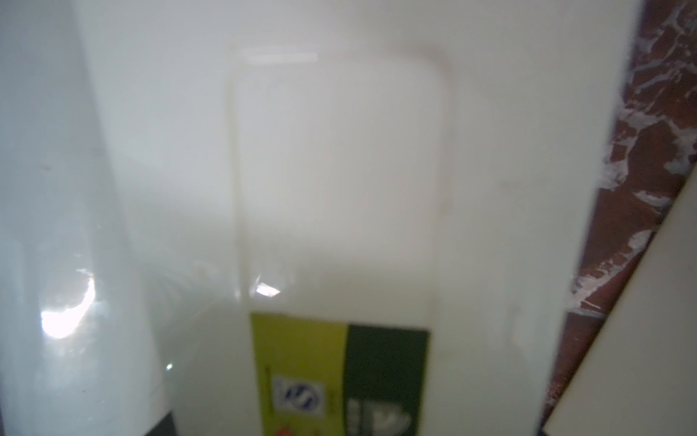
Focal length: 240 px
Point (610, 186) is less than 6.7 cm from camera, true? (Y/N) N
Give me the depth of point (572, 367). Looking through the camera, point (572, 367) is about 15.1 cm away.
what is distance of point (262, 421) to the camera Point (262, 421) is at a depth of 7.4 cm.
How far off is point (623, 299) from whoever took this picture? Point (623, 299) appears at a camera distance of 13.9 cm.
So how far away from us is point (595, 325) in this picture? From the lens, point (595, 325) is about 14.4 cm away.
